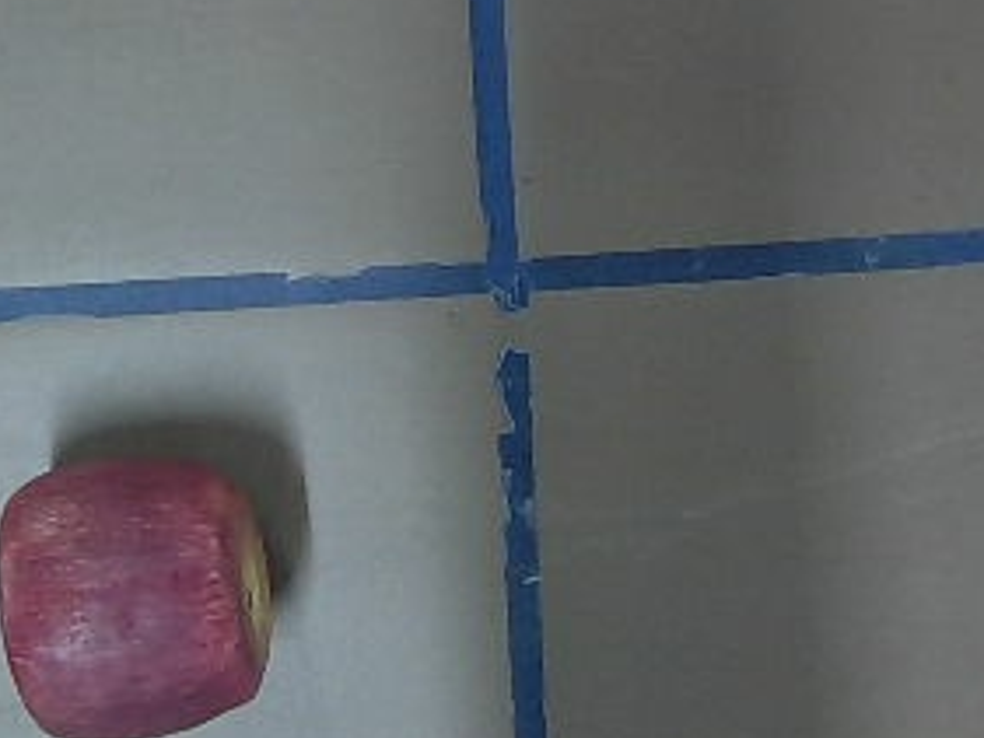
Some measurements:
How wide does the red apple at 131,561 measure? Use cm. No need to be exact. Don't use digits. Answer: seven centimetres
